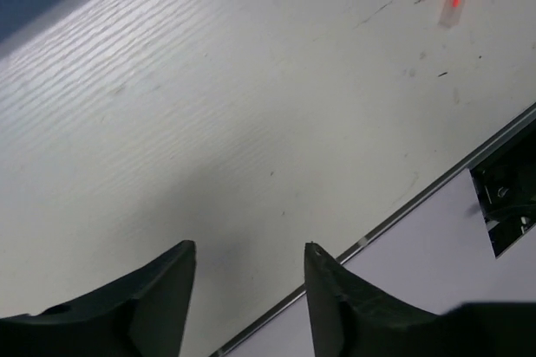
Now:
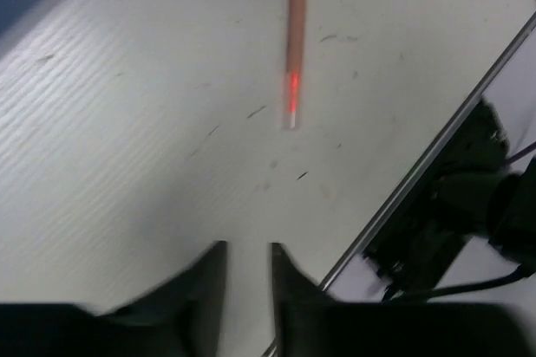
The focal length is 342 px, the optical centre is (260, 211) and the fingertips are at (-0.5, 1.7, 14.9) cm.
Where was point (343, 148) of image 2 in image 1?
[486, 61]
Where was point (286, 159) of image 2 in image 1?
[434, 55]
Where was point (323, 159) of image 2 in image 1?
[464, 64]
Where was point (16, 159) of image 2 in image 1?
out of view
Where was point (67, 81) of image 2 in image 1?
out of view
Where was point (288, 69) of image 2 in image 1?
out of view
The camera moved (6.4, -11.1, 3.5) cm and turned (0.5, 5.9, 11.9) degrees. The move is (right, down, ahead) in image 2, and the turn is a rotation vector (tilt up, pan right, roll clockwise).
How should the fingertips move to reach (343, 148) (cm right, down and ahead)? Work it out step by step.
Match in image 1: (486, 61)
Lens distortion: small
With the camera's turn undone = (486, 61) rotated by (-0.5, -5.9, -11.9) degrees = (405, 35)
Shift in y = 35 - 148 = -113 px
Pixels from centre = 35 - 211 = -176 px
Depth = (focal length × move down - pixels from centre × move ahead) / shift = (342 × (-11.1) - (-176) × 3.5) / (-113) = (-3796.2 - (-616)) / (-113) = -3180.2 / (-113) = 28.1 cm
Right of the camera = (x - centre x) × depth / focal length = (343 - 260) × 28.1 / 342 = 6.8 cm
Down from the camera = (y - centre y) × depth / focal length = (148 - 211) × 28.1 / 342 = -5.2 cm
Offset = (right, down, depth) - fingertips = (6.8, -5.2, 28.1) - (-0.5, 1.7, 14.9) = (7.3, -6.9, 13.2) cm
Would the fingertips close on that exact spot? no
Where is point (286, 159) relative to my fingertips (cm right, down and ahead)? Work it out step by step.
Match in image 1: (434, 55)
Lens distortion: small
With the camera's turn undone = (434, 55) rotated by (-0.5, -5.9, -11.9) degrees = (358, 37)
Shift in y = 37 - 159 = -122 px
Pixels from centre = 37 - 211 = -174 px
Depth = (focal length × move down - pixels from centre × move ahead) / shift = (342 × (-11.1) - (-174) × 3.5) / (-122) = (-3796.2 - (-609)) / (-122) = -3187.2 / (-122) = 26.1 cm
Right of the camera = (x - centre x) × depth / focal length = (286 - 260) × 26.1 / 342 = 2.0 cm
Down from the camera = (y - centre y) × depth / focal length = (159 - 211) × 26.1 / 342 = -4.0 cm
Offset = (right, down, depth) - fingertips = (2.0, -4.0, 26.1) - (-0.5, 1.7, 14.9) = (2.5, -5.7, 11.2) cm
Would the fingertips close on that exact spot? no
